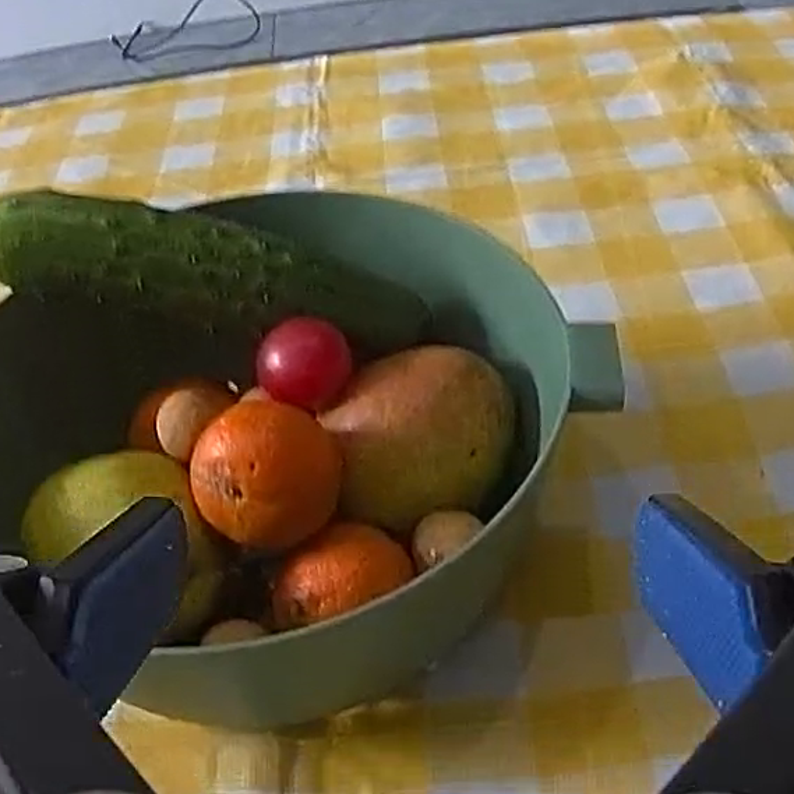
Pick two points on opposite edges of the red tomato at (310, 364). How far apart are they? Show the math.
Physical span ≈ 3.0 cm
Edges: (259, 343), (352, 381)
Span in the image = √((352 - 259)² + (381 - 343)²) = 100 px
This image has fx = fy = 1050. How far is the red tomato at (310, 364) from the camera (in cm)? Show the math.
Distance = focal length · physical span / span in the image = 1050 · 3.0 / 100 = 31.5 cm
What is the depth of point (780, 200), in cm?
47.8
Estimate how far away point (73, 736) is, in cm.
7.0
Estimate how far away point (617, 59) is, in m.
0.615
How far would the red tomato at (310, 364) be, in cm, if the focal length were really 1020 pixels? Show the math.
Distance = focal length · physical span / span in the image = 1020 · 3.0 / 100 = 30.6 cm
